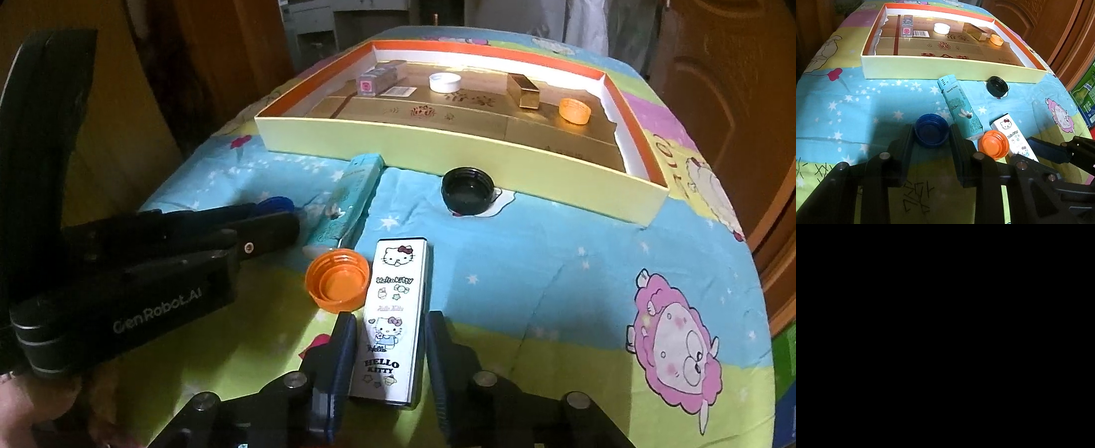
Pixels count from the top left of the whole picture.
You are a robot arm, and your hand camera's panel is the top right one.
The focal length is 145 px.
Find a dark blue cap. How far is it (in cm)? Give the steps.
Position in the image: (932, 132)
Opposite edges: (931, 113), (931, 148)
Span in pixels = 148 - 113 = 35 px
Actual span ≈ 3.0 cm
Distance from the camera = focal length * actual span / span in pixels = 145 * 3.0 / 35 = 12.4 cm
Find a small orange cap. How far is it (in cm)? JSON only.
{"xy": [995, 41], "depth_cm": 27.6}
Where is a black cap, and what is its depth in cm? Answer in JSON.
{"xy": [997, 87], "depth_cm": 17.8}
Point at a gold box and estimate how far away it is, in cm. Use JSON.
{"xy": [977, 33], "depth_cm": 26.4}
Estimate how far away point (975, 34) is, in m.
0.27
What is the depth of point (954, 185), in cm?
9.9
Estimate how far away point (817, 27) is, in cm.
17.4
